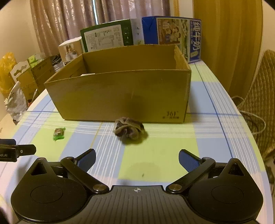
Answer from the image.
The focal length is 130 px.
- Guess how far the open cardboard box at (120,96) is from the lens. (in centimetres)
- Roughly 25.2 centimetres.
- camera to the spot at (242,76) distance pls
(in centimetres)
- Roughly 61.2 centimetres.
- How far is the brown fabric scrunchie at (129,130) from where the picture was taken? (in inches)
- Roughly 9.5 inches.
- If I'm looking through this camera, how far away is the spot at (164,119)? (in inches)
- Roughly 11.2 inches.
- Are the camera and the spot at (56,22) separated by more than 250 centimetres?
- No.
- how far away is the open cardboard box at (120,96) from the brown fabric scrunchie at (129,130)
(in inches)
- Roughly 2.7 inches.
